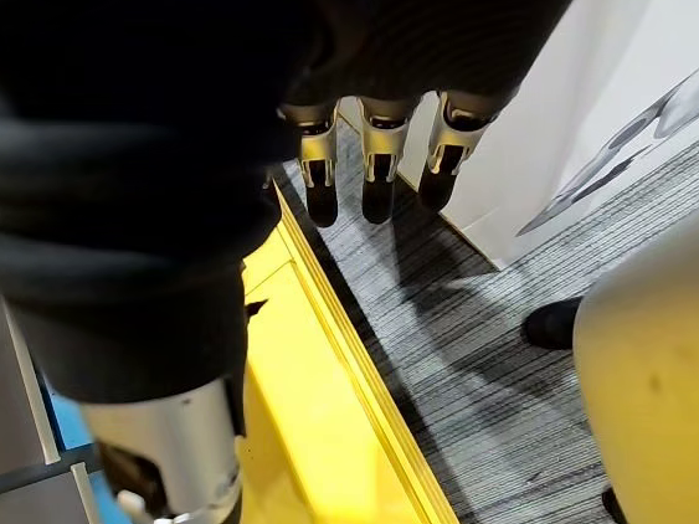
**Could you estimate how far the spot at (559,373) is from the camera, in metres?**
0.51 m

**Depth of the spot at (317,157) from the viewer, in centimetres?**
13 cm

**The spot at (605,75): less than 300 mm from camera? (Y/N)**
Y

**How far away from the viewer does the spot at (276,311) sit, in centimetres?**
46 cm

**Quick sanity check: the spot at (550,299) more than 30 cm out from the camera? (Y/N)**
Y

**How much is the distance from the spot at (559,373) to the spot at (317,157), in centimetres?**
52 cm

